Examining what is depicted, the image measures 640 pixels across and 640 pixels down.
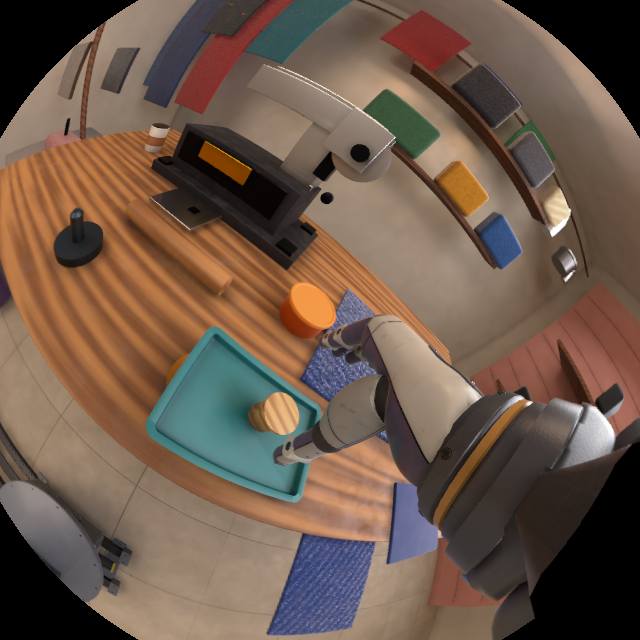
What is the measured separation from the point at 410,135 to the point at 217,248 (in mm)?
1488

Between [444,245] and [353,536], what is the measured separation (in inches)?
97.69

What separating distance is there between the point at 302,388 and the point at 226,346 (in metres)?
0.166

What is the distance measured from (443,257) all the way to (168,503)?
2.914 m

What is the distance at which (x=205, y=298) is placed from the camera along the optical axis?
36.6cm

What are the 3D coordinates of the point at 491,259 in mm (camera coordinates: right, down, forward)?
(1440, -508, 1424)

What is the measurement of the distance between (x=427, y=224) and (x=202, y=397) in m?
2.383

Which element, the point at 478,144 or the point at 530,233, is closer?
the point at 478,144

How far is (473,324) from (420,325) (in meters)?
2.144

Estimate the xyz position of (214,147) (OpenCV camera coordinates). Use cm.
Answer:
(-26.8, -43.9, 39.8)

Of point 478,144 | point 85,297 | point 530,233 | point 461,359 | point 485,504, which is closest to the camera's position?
point 485,504

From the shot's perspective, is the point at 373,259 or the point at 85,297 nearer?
the point at 85,297

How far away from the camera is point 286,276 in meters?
0.552

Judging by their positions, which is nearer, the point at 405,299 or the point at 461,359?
the point at 405,299

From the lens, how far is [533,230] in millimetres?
1524

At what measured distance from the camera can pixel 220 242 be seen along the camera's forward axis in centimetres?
46.7

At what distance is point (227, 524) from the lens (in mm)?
622

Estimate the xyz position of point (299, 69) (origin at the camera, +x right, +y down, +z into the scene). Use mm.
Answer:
(-206, -2513, 1178)

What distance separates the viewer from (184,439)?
0.197 m

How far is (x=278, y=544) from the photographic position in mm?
666

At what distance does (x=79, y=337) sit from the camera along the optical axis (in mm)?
178

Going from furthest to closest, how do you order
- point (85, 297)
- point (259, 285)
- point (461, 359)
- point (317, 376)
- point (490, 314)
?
point (461, 359) → point (490, 314) → point (259, 285) → point (317, 376) → point (85, 297)

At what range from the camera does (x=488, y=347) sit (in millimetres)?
2509
